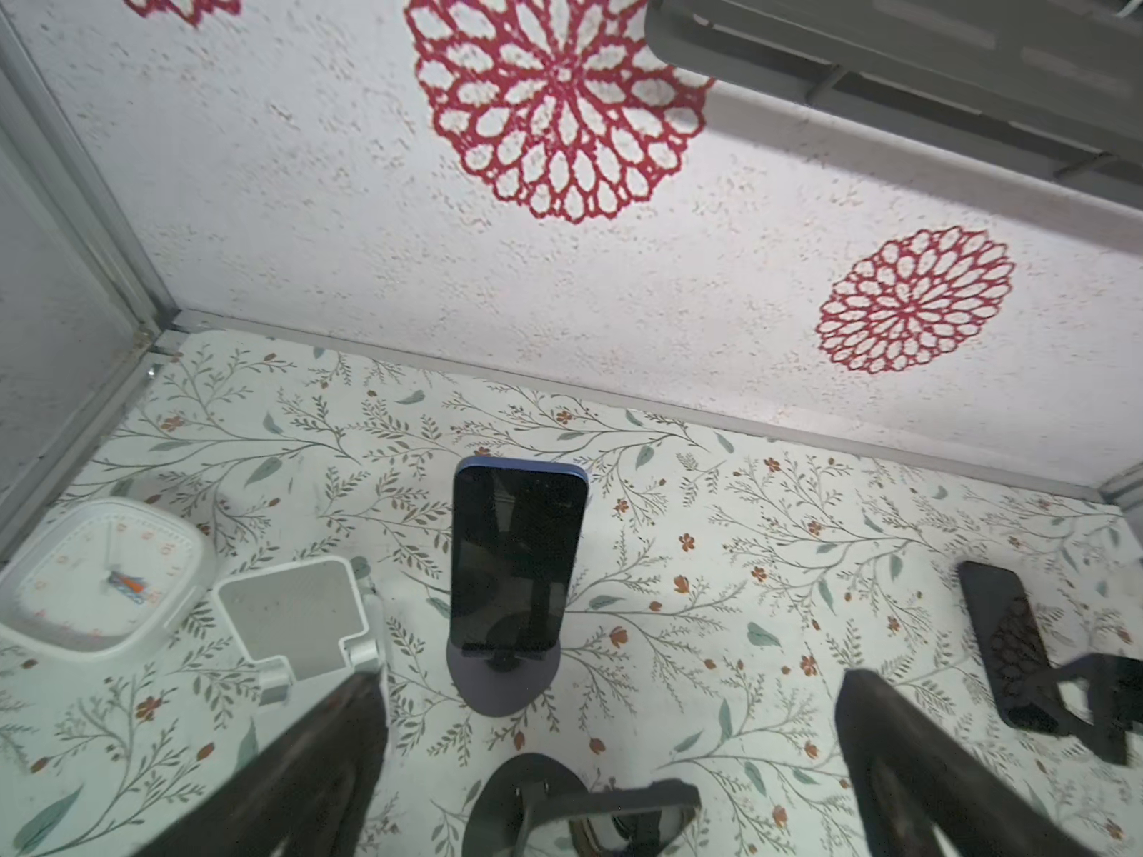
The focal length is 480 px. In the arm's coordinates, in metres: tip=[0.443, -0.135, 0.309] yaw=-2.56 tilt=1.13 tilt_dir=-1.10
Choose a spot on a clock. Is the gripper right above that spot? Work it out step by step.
Clock: pixel (96, 586)
Spot straight below the gripper: (531, 778)
Offset right in the image: about -0.290 m
Offset up in the image: about 0.092 m
Image right, in the arm's axes = (cos(yaw), sin(yaw)) = (cos(-2.56), sin(-2.56)) = (-0.836, -0.549)
Image up, in the arm's axes = (-sin(yaw), cos(yaw)) = (0.549, -0.836)
Move = offset right * image right + offset up * image up = -0.290 * (-0.836, -0.549) + 0.092 * (0.549, -0.836) = (0.293, 0.082) m
New position = tip + move = (0.443, -0.135) + (0.293, 0.082) = (0.736, -0.053) m
Length of the move = sqrt(0.293^2 + 0.082^2) = 0.304 m
Lined up (within 0.02 m)? 0.304 >= 0.02, so no
